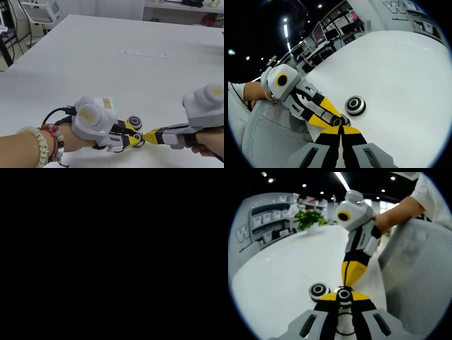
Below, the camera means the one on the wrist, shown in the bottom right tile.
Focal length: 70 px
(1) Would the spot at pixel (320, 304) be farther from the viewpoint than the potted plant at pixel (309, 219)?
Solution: No.
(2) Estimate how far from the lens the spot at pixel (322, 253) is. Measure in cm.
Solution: 32.1 cm.
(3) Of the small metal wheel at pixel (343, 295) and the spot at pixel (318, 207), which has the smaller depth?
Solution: The small metal wheel at pixel (343, 295).
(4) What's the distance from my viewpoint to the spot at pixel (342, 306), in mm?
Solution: 109 mm.
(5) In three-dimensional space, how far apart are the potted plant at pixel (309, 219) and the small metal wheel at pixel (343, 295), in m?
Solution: 0.754 m.
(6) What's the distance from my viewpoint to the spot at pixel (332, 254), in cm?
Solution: 30.6 cm.
